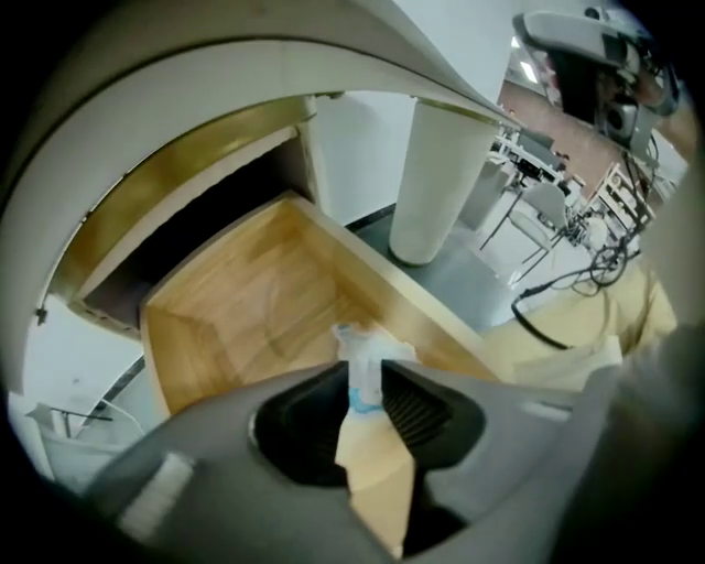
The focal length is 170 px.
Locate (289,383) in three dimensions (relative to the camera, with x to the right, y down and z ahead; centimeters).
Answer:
(-3.2, 5.0, 6.9)

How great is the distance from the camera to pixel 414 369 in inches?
3.45

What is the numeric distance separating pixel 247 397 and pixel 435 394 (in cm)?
8.1

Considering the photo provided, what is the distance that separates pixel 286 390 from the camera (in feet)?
0.206

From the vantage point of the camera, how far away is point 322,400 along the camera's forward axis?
0.245 ft

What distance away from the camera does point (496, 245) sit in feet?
4.885

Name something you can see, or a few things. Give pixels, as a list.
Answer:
- drawer (237, 299)

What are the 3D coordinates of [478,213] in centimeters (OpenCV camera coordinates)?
(130.1, -71.2, 147.5)

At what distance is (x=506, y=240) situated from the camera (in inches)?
58.25

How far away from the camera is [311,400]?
0.067m

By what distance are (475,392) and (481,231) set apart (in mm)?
2145

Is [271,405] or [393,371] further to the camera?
[393,371]

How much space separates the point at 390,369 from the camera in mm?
96

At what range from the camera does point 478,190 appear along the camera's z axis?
1.335 meters

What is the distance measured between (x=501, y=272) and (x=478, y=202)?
76.1 centimetres

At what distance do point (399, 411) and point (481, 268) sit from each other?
1.194 ft

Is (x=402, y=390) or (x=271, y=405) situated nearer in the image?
(x=271, y=405)
